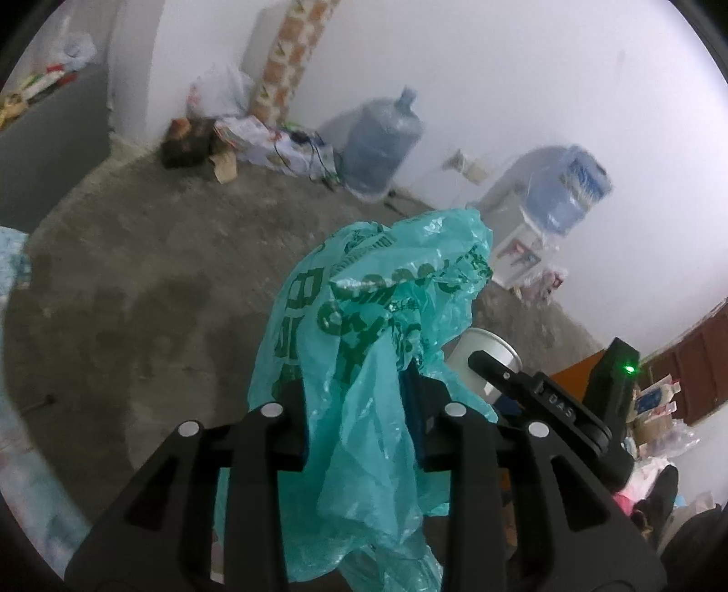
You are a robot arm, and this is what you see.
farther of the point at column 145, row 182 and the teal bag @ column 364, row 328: The point at column 145, row 182.
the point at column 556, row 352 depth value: 1.32 m.
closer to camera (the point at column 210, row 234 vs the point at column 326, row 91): The point at column 210, row 234.
